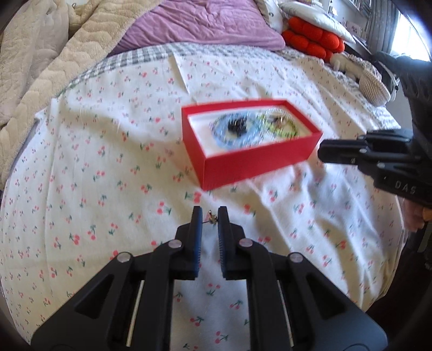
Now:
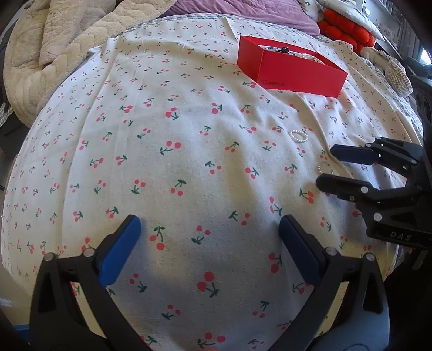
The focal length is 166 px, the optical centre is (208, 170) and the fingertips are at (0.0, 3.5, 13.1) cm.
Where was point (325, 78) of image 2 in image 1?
[291, 150]
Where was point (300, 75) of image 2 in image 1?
[258, 160]
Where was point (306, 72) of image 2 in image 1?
[265, 155]
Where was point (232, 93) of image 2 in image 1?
[173, 214]
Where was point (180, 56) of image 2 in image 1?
[116, 144]
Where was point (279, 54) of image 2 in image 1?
[226, 154]
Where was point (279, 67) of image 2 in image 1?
[228, 164]
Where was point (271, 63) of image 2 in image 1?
[218, 166]
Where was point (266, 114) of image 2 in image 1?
[212, 240]
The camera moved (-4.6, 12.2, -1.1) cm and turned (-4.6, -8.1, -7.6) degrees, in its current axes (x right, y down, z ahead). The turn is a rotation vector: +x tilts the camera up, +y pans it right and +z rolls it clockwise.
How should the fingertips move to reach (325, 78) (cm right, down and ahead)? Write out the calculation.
In image 1: (291, 150)
Lens distortion: too large to triangulate
Depth by eye: about 18.4 cm
Right of the camera: about 18.3 cm
Down from the camera: about -14.3 cm
From the fingertips = (right, down, depth) - fingertips = (18.3, -14.3, 18.4) - (0.0, 3.5, 13.1) = (18.3, -17.8, 5.3) cm
If I closed now, would that point be between the fingertips? no
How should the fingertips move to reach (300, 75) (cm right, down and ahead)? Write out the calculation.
In image 1: (258, 160)
Lens distortion: too large to triangulate
Depth by eye: about 18.3 cm
Right of the camera: about 13.1 cm
Down from the camera: about -13.5 cm
From the fingertips = (right, down, depth) - fingertips = (13.1, -13.5, 18.3) - (0.0, 3.5, 13.1) = (13.1, -17.0, 5.2) cm
If I closed now, would that point be between the fingertips? no
